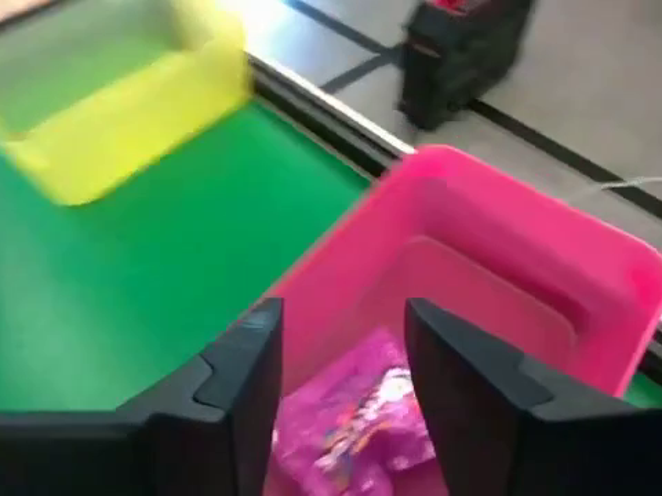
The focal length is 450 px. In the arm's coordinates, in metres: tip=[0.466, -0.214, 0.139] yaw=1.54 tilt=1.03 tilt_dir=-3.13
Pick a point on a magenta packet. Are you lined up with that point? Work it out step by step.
Magenta packet: at (353, 412)
Going straight down, the gripper lands at: (356, 445)
Error right in the image ~ 0.000 m
Error up in the image ~ 0.015 m
Image right, in the arm's axes = (cos(yaw), sin(yaw)) = (cos(1.54), sin(1.54)) = (0.031, 1.000)
Image up, in the arm's axes = (-sin(yaw), cos(yaw)) = (-1.000, 0.031)
Move = error right * image right + error up * image up = 0.000 * (0.031, 1.000) + 0.015 * (-1.000, 0.031) = (-0.015, 0.000) m
New position = tip + move = (0.466, -0.214) + (-0.015, 0.000) = (0.451, -0.214) m
Distance to move = sqrt((-0.015)**2 + 0.000**2) = 0.015 m
Lined up (within 0.02 m)? 0.015 < 0.02, so yes
